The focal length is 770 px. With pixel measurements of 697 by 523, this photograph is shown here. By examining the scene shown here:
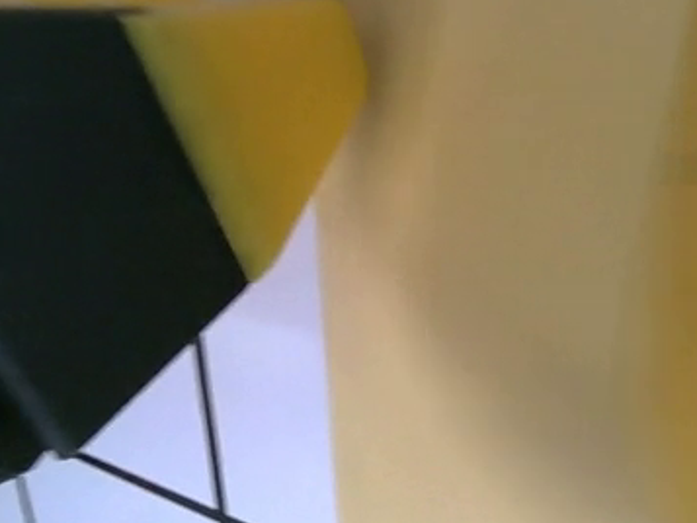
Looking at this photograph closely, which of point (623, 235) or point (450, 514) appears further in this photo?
point (450, 514)

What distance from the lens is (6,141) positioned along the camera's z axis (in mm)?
85

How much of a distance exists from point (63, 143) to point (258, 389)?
0.332 ft

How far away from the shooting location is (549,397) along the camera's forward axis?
0.432ft

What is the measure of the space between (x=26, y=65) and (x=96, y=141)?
0.01 metres

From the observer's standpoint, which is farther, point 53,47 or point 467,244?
point 467,244

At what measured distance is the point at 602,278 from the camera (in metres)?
0.12

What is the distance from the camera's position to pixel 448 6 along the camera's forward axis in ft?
0.40

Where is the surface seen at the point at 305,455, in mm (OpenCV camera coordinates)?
(-10, 44, 175)

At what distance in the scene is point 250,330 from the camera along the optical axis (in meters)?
0.17

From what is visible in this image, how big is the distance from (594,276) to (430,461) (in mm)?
55

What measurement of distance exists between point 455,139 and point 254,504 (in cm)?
11.0

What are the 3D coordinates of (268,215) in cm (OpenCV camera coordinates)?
(-1.0, -0.6, 10.0)

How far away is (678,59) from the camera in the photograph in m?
0.10

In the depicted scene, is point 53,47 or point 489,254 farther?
point 489,254

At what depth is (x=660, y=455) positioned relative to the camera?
0.12 metres

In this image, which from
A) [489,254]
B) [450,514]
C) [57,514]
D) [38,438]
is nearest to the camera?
[38,438]

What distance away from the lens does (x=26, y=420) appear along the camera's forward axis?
10.2cm

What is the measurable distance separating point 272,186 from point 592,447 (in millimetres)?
72

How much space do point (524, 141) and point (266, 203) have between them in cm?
4.6

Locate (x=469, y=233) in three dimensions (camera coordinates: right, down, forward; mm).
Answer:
(21, -5, 132)

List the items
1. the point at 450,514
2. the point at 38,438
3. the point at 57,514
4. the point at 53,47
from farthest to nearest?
the point at 57,514 > the point at 450,514 > the point at 38,438 > the point at 53,47

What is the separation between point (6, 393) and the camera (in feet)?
0.32
